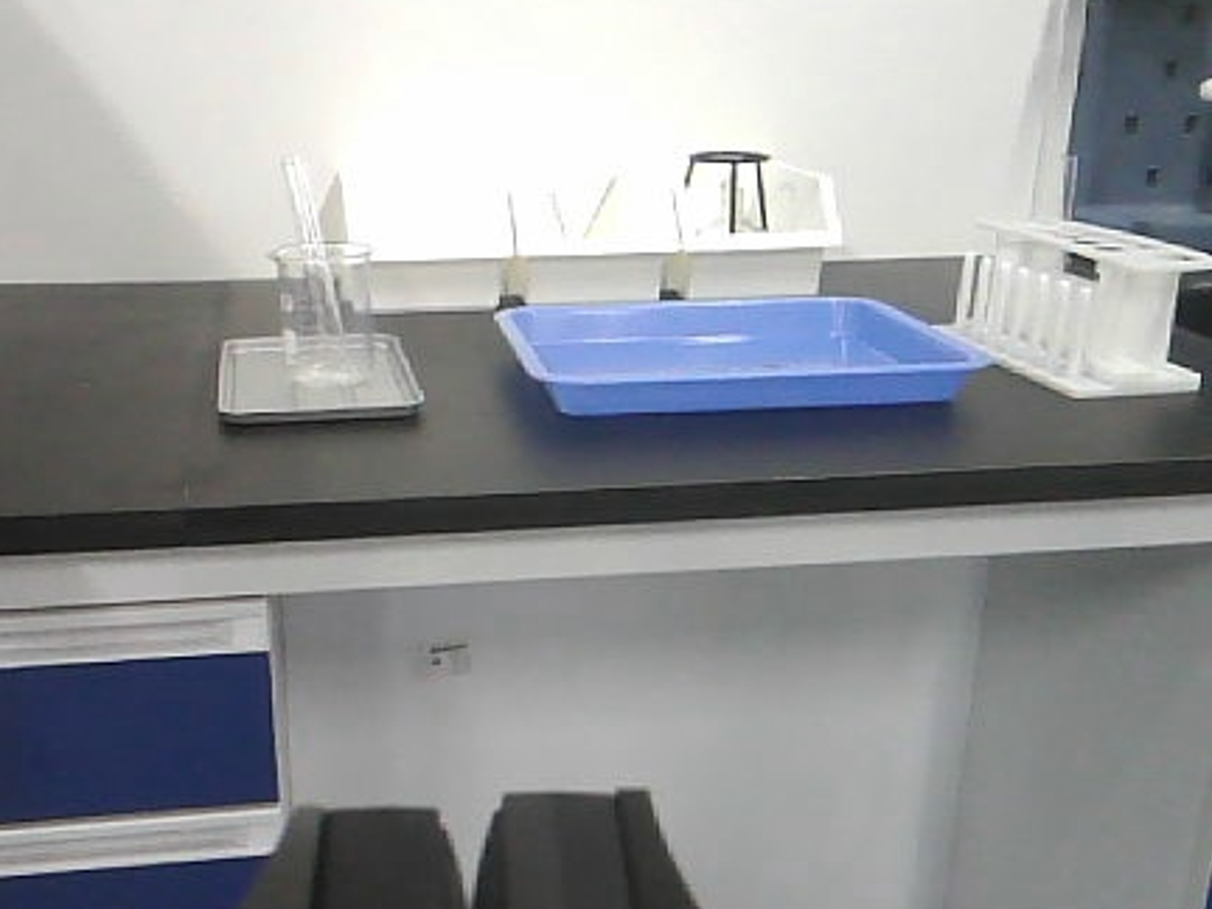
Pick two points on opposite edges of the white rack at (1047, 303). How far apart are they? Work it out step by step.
Real span ~ 17.4 cm
Edge pixels: (962, 287), (1171, 327)
Span in pixels = sqrt((1171 - 962)**2 + (327 - 287)**2) = 213 px
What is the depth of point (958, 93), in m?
1.50
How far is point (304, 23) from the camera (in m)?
1.40
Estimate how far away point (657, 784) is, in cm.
133.9
